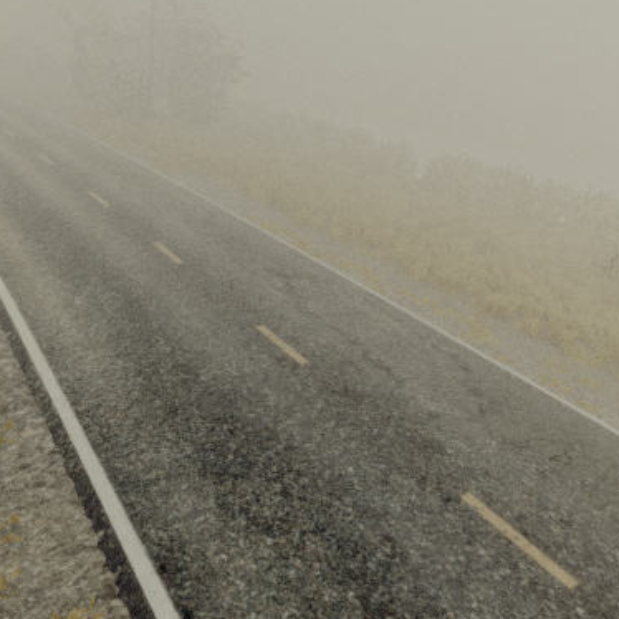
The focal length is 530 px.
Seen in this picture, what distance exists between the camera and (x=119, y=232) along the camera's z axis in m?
13.9

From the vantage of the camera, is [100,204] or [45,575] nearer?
[45,575]

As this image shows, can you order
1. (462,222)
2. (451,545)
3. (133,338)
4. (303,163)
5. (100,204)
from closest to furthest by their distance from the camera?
(451,545) → (133,338) → (100,204) → (462,222) → (303,163)

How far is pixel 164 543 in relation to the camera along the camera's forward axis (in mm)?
5319

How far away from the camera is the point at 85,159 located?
21.5m

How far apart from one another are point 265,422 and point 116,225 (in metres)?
9.18

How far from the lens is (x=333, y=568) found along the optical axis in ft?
17.0

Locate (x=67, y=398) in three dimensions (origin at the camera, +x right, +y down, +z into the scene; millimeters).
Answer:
(-3371, 1254, 7413)

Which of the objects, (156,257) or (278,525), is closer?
(278,525)

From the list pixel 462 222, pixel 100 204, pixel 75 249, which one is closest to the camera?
pixel 75 249

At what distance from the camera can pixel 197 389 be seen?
7824 mm

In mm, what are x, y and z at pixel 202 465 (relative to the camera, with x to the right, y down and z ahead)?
(-1298, 1921, 6376)

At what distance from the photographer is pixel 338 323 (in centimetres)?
1051

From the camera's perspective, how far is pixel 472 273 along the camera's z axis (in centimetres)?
1512

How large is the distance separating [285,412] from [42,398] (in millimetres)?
3403

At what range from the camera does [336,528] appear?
18.5ft

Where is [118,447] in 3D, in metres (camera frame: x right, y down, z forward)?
(-2.38, 1.74, 6.57)

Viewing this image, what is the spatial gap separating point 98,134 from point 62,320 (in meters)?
22.7

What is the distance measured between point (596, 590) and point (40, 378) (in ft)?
25.0
